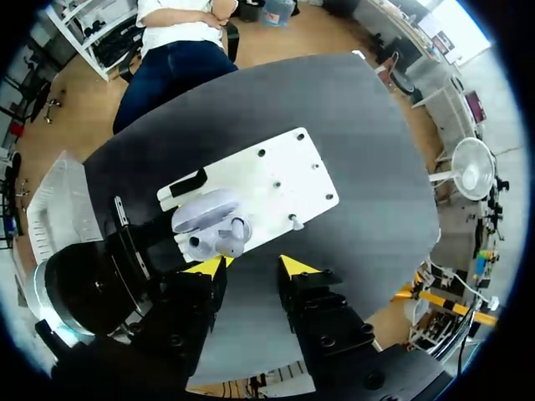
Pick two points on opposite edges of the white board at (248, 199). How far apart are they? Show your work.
Actual size ~ 15.8 cm
Endpoints: (229, 156), (268, 241)
Size in pixels = sqrt((268 - 229)**2 + (241 - 156)**2) = 94 px
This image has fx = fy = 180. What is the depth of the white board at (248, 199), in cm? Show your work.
Distance = focal length * actual size / size in pixels = 180 * 15.8 / 94 = 30.3 cm
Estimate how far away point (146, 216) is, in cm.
28.1
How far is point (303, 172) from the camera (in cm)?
30.7
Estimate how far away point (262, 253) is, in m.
0.297
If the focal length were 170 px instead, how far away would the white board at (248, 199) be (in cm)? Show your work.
Distance = focal length * actual size / size in pixels = 170 * 15.8 / 94 = 28.6 cm
